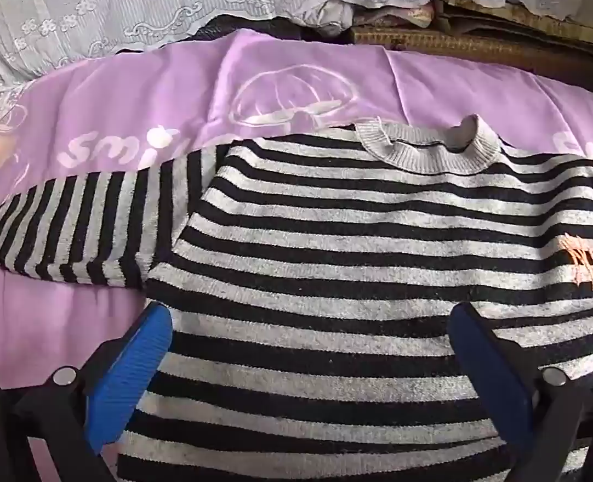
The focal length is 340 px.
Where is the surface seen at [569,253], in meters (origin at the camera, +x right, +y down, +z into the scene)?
(0.220, 0.015, 0.209)

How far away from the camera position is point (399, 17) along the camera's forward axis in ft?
1.727

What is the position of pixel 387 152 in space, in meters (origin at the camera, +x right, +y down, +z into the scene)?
(0.089, -0.086, 0.316)

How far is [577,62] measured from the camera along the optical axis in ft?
1.637

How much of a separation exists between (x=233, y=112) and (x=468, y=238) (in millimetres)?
298

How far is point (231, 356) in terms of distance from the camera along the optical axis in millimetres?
188

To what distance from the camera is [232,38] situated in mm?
485

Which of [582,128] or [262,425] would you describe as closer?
[262,425]

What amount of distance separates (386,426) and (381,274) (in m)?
0.104

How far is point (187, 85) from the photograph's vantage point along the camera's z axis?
41.6 centimetres

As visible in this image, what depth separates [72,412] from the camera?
0.188ft

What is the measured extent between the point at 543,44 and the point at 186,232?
0.790 m

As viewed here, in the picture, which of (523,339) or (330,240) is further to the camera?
(330,240)

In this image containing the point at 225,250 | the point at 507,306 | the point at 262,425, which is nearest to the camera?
the point at 262,425

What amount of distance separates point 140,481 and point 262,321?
12.8 cm

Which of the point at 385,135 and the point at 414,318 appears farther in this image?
the point at 385,135

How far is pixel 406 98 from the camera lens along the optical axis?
0.372 meters

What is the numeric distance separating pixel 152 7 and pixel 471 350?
729 mm

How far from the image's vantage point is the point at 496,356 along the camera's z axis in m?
0.076

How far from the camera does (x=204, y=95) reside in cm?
40.2

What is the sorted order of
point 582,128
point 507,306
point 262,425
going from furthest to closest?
point 582,128, point 507,306, point 262,425

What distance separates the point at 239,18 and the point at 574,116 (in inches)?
23.95

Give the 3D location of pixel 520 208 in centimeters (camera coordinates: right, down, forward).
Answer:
(20.8, -2.7, 26.5)
